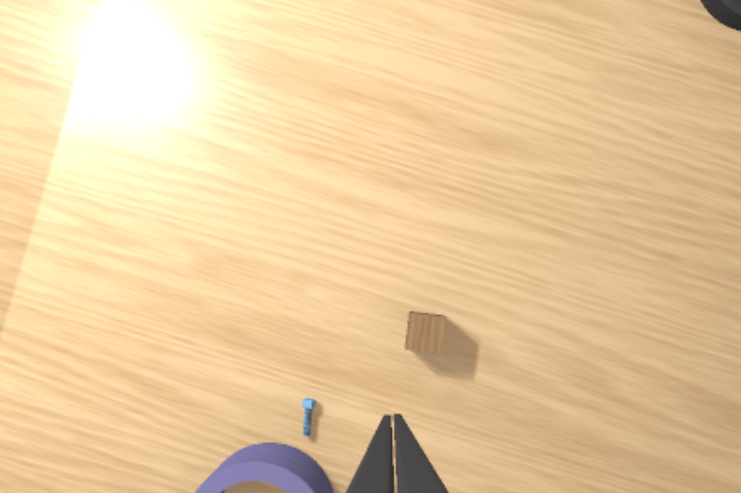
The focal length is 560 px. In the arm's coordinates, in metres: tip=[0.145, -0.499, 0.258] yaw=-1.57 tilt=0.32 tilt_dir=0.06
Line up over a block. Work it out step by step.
Block: pixel (425, 332)
Spot straight below the gripper: (395, 347)
Error right in the picture ≈ 0.023 m
Error up in the picture ≈ 0.013 m
Picture right, in the arm's axes = (cos(yaw), sin(yaw)) = (cos(-1.57), sin(-1.57)) = (0.001, -1.000)
Picture up, in the arm's axes = (-sin(yaw), cos(yaw)) = (1.000, 0.001)
Move = error right * picture right + error up * picture up = 0.023 * (0.001, -1.000) + 0.013 * (1.000, 0.001) = (0.013, -0.023) m
Target = tip + move = (0.145, -0.499) + (0.013, -0.023) = (0.158, -0.522) m
Length of the move = sqrt(0.013^2 + (-0.023)^2) = 0.026 m
Already lined up (within 0.02 m)? 0.026 >= 0.02, so no
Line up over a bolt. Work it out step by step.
Bolt: pixel (307, 421)
Spot straight below the gripper: (395, 347)
Error right in the picture ≈ -0.069 m
Error up in the picture ≈ -0.052 m
Picture right, in the arm's axes = (cos(yaw), sin(yaw)) = (cos(-1.57), sin(-1.57)) = (0.001, -1.000)
Picture up, in the arm's axes = (-sin(yaw), cos(yaw)) = (1.000, 0.001)
Move = error right * picture right + error up * picture up = -0.069 * (0.001, -1.000) + (-0.052) * (1.000, 0.001) = (-0.052, 0.069) m
Target = tip + move = (0.145, -0.499) + (-0.052, 0.069) = (0.093, -0.430) m
Length of the move = sqrt((-0.052)^2 + 0.069^2) = 0.086 m
Already lined up (within 0.02 m)? 0.086 >= 0.02, so no
